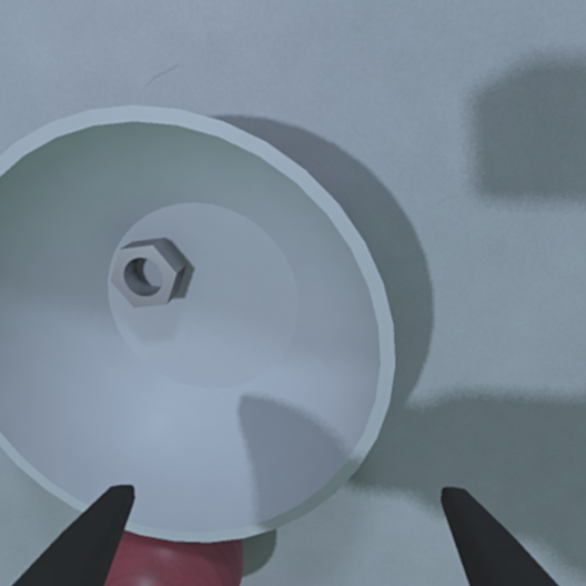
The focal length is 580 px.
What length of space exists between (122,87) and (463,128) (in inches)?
3.35

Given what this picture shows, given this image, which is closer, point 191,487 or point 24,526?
point 191,487

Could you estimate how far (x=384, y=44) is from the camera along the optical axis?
0.439ft

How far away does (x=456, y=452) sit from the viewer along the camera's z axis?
16.6 cm

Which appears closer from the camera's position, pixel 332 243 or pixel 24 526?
pixel 332 243

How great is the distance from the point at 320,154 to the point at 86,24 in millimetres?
66

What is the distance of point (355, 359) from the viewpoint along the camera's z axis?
0.447 feet

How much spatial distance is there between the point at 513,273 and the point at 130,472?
113 mm

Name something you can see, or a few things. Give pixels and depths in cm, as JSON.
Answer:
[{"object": "ball", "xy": [174, 569], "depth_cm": 14.8}, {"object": "nut", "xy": [133, 280], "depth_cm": 15.4}, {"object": "bowl", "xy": [194, 372], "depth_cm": 16.6}]

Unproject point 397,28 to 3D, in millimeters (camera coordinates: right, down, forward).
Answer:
(24, -61, 132)

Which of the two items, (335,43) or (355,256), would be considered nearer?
(355,256)

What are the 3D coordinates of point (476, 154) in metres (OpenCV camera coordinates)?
(0.044, -0.033, 0.139)

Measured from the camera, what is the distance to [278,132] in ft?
0.473

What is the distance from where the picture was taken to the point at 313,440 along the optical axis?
0.475 feet

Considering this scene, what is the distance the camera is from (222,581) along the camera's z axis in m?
0.154

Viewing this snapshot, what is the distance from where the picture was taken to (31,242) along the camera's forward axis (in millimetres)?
142

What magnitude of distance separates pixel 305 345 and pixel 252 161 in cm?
5.4

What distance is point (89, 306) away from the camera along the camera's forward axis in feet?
0.524
